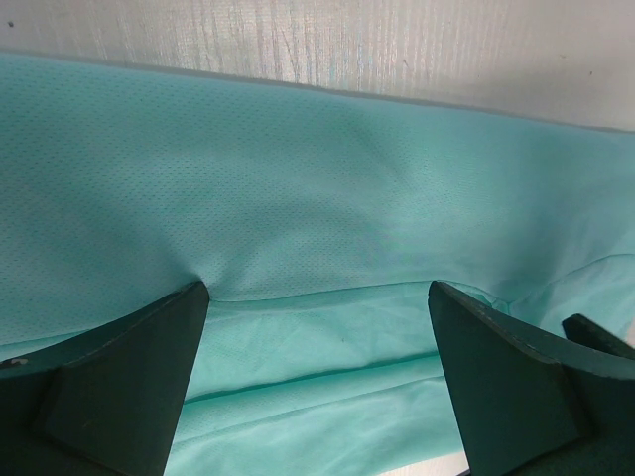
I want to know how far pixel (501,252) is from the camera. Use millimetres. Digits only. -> 199
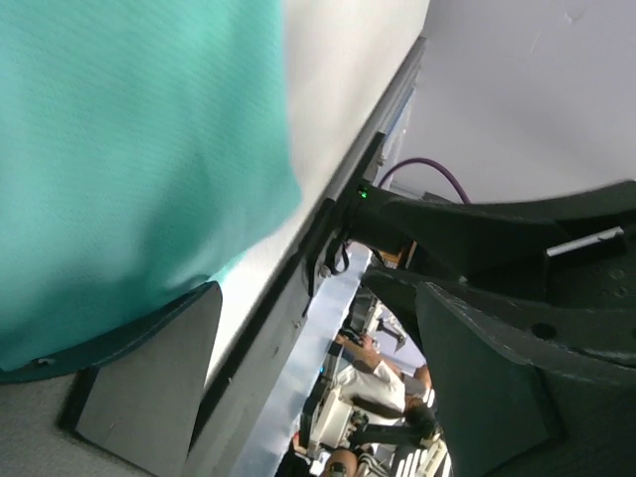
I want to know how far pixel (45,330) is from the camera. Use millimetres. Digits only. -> 84
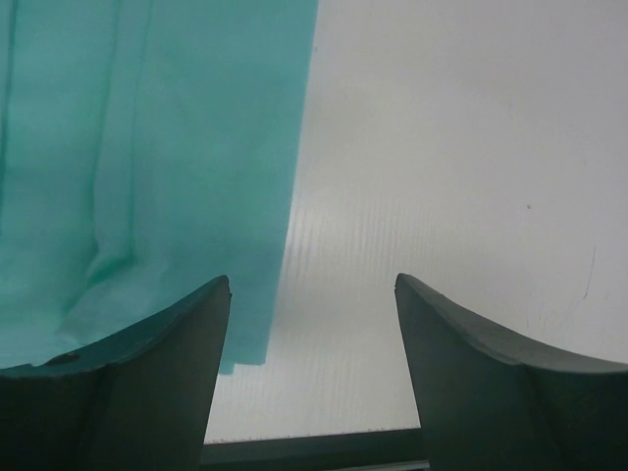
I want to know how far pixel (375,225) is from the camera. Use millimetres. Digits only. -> 269
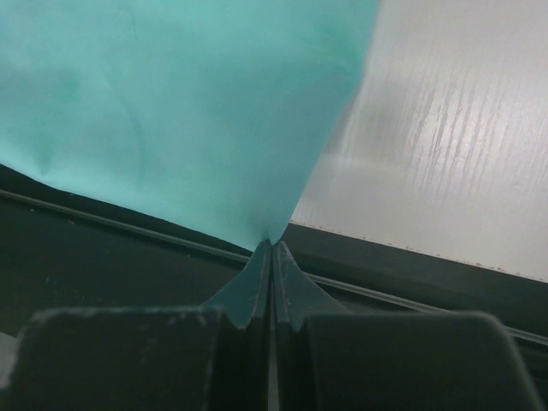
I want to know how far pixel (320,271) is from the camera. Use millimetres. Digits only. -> 212
